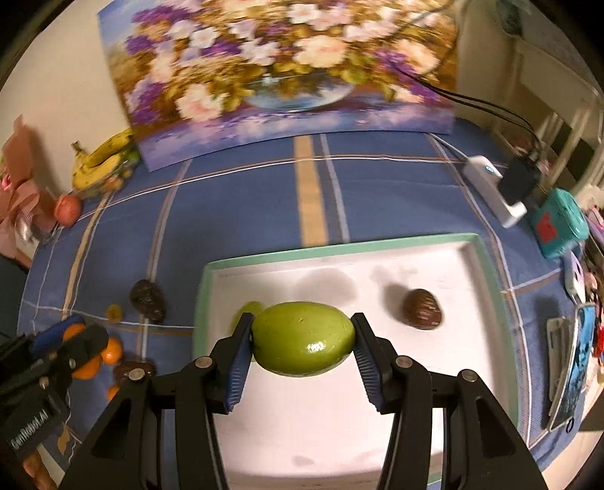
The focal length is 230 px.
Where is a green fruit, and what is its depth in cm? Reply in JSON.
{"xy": [298, 337], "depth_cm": 9.4}
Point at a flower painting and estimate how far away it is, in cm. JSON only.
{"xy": [206, 75], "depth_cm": 25.2}
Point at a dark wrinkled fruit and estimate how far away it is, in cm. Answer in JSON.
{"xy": [422, 312], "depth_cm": 17.7}
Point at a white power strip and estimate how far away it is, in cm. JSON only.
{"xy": [481, 172], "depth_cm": 24.8}
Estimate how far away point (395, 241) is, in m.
0.21
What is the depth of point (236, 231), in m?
0.27
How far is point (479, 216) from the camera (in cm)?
24.3
